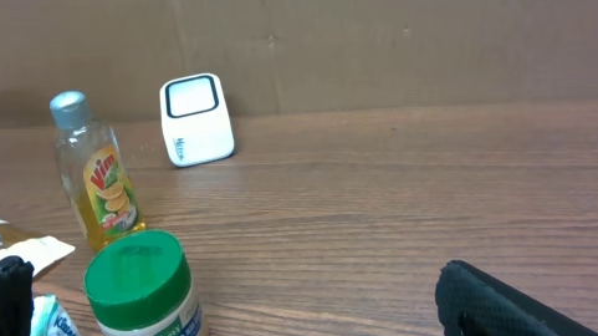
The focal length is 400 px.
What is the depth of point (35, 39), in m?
0.738
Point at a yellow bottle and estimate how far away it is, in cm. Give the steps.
Location: (97, 187)
Endpoints: (60, 178), (120, 157)
Span in the image = √((120 − 60)² + (178 − 157)²) = 64 px
Physical span ≈ 5.6 cm
Distance = focal length × physical span ÷ span in the image = 400 × 5.6 ÷ 64 = 35.0 cm
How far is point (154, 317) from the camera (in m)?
0.244
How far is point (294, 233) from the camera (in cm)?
38.9
